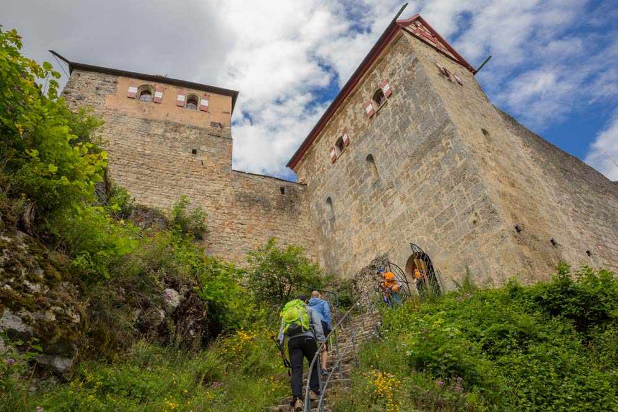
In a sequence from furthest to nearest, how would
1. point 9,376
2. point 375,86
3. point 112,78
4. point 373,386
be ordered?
point 112,78, point 375,86, point 373,386, point 9,376

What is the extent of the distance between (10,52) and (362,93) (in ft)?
37.5

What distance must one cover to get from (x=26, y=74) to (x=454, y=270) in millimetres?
8582

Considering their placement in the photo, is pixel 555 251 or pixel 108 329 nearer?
pixel 108 329

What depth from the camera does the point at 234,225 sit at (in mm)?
14602

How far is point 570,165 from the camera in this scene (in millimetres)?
15914

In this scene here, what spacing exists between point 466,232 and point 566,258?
257 cm

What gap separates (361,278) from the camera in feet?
36.9

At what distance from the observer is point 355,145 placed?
14.4 m

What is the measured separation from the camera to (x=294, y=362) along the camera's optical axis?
5129 mm

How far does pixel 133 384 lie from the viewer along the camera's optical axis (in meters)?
4.75

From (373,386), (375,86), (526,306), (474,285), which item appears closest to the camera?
(373,386)

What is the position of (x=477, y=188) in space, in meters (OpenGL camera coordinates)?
(3.78, 0.40, -9.34)

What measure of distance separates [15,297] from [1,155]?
1.99m

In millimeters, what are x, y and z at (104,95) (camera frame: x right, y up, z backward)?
(-8023, 4327, -16297)

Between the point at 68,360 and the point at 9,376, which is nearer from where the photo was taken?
the point at 9,376

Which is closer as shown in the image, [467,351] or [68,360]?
[68,360]

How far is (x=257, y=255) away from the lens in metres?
12.5

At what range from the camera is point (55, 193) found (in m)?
5.04

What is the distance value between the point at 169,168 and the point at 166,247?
7900 millimetres

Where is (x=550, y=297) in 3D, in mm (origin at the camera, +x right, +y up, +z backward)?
(4012, -1524, -6898)

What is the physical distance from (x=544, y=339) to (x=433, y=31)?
12847 millimetres

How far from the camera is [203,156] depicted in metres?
16.0
